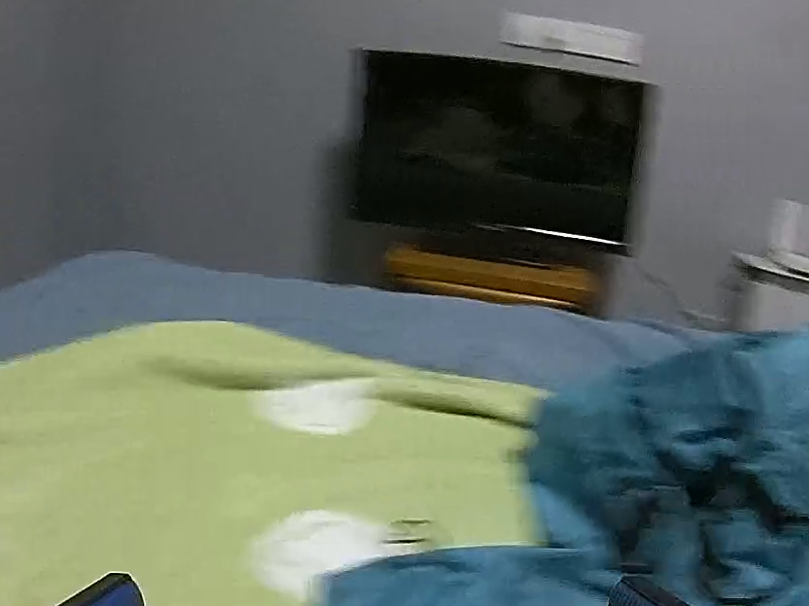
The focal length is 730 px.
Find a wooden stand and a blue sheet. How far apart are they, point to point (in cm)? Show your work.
Wooden stand: pixel (412, 268), depth ≈ 184.8 cm
Blue sheet: pixel (93, 295), depth ≈ 100.1 cm
Offset across the image ≈ 54.2 cm
Depth offset = 184.8 − 100.1 = 84.7 cm
Total distance = √(offset across the image² + depth offset²) = √(54.2² + 84.7²) = 100.6 cm
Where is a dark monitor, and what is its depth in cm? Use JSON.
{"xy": [467, 142], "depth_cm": 180.6}
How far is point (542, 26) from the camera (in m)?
1.768
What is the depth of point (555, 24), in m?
1.759
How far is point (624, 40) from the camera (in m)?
1.726
